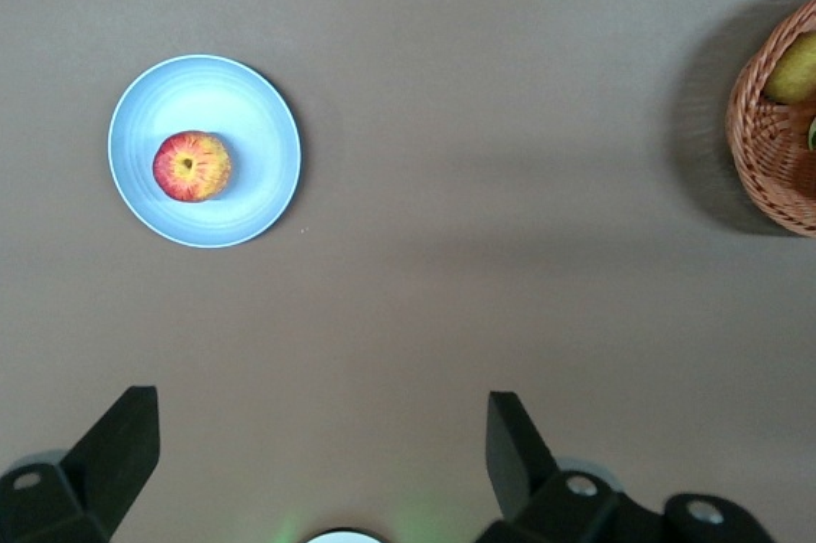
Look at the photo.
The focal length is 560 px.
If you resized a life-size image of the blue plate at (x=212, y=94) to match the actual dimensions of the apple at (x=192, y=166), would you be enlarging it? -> no
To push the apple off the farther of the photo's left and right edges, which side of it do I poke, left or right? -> left
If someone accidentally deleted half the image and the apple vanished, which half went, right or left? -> left
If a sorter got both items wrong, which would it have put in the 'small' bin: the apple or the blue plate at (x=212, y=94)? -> the blue plate
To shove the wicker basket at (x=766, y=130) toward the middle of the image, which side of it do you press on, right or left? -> right
